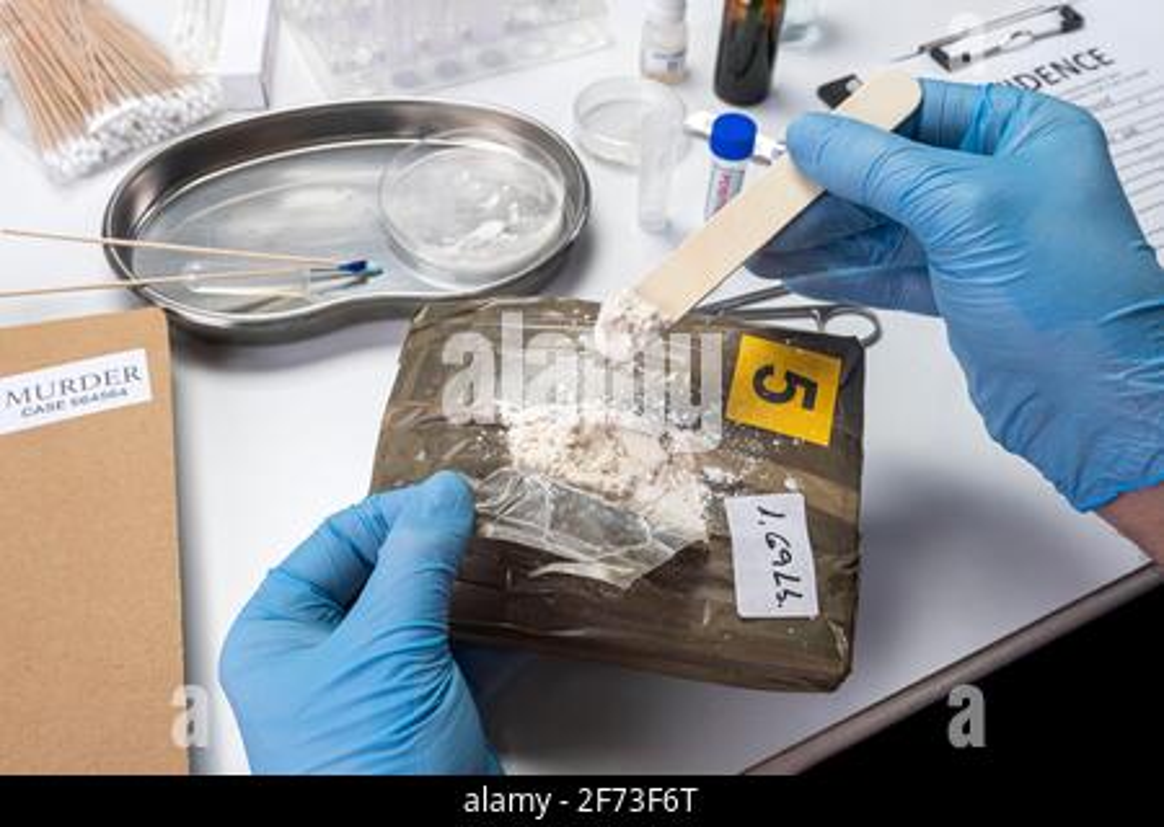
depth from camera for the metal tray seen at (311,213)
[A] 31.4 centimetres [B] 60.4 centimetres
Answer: B
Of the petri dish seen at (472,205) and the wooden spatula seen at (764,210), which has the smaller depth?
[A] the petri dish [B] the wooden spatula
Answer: B
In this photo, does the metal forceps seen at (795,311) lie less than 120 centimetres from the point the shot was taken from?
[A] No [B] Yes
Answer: B
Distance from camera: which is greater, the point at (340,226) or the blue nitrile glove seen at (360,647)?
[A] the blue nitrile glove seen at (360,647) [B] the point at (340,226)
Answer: B
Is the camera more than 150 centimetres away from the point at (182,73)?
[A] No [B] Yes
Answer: A
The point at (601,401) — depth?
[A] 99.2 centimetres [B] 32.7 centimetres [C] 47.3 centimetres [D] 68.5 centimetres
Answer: C
